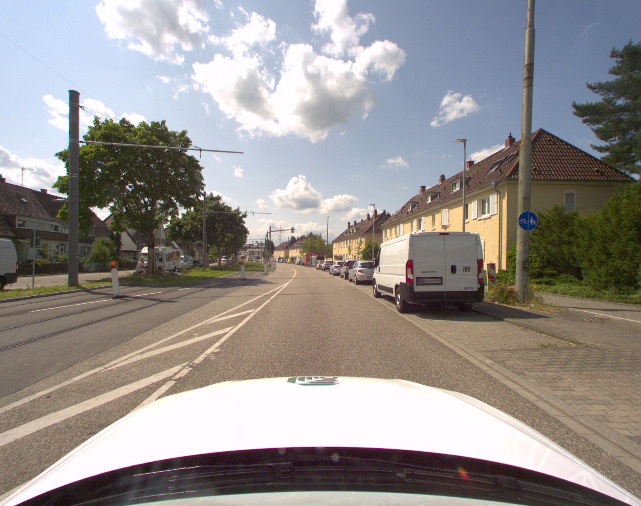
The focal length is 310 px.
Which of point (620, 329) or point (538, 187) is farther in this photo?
point (538, 187)

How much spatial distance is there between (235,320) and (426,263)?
5108mm

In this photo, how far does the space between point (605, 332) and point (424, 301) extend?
394cm

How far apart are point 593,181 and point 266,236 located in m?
32.4

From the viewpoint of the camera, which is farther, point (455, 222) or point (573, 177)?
point (455, 222)

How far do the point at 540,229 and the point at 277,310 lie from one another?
14.2 metres

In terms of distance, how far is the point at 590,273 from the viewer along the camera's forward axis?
12799mm

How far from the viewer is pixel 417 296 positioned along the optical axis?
8215mm

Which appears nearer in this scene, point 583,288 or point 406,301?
point 406,301

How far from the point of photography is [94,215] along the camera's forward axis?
74.5 feet

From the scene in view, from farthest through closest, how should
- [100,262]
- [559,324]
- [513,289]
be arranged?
[100,262]
[513,289]
[559,324]

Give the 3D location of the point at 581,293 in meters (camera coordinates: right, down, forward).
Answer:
(9.19, 1.44, 11.33)

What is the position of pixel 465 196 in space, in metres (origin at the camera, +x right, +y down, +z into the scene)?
(10.64, -4.08, 23.53)

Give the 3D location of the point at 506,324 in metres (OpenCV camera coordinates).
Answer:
(4.05, 1.55, 6.94)

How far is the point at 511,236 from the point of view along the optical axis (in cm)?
1889

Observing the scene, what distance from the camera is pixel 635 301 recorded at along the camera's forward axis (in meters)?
9.66

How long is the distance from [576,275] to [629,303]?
17.5ft

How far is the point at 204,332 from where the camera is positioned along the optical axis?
20.7 ft

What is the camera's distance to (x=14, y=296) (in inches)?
442

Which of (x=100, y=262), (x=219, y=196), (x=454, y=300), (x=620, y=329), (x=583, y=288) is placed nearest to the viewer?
(x=620, y=329)

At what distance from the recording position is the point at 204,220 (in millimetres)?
44343

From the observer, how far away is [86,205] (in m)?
23.3

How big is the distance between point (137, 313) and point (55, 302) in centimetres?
450
